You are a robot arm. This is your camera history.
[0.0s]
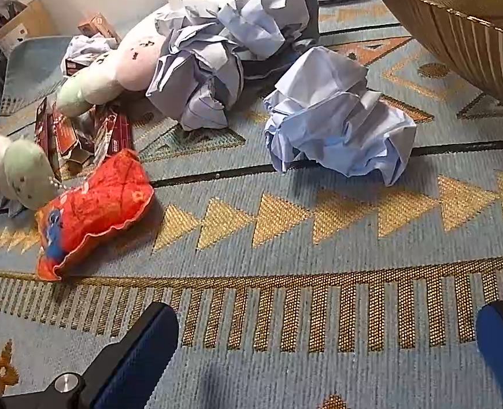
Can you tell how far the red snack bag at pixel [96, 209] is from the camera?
17.6 cm.
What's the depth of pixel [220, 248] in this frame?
16.0 cm.
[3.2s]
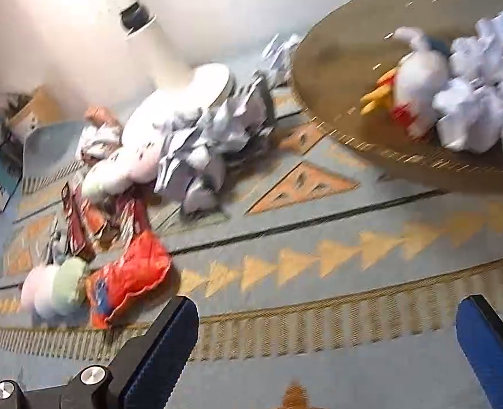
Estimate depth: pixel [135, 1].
36.6 cm.
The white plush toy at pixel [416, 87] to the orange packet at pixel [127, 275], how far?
24.5 cm.
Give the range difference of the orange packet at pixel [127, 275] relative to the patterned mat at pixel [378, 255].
5.9 cm.
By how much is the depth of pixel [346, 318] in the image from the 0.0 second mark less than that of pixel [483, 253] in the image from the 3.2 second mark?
4.8 cm.
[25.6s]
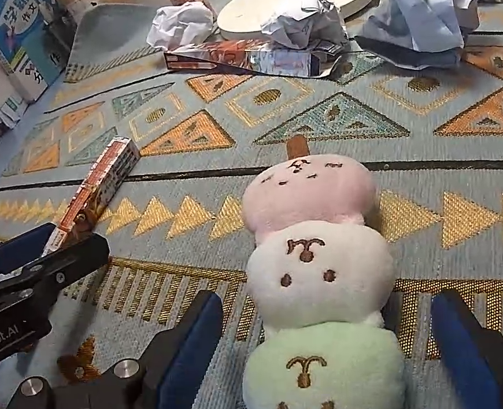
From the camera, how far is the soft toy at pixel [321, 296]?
10.3 cm.
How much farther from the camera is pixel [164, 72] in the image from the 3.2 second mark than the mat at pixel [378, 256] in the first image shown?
29.6 cm.
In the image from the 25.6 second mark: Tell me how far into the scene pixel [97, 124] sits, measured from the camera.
32.2 cm.
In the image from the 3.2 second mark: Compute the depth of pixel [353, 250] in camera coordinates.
21.2 cm.
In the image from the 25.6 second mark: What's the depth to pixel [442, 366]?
9.9 cm.
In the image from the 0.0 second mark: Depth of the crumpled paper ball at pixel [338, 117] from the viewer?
12.9 cm.
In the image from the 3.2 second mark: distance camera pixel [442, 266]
17.6 cm.
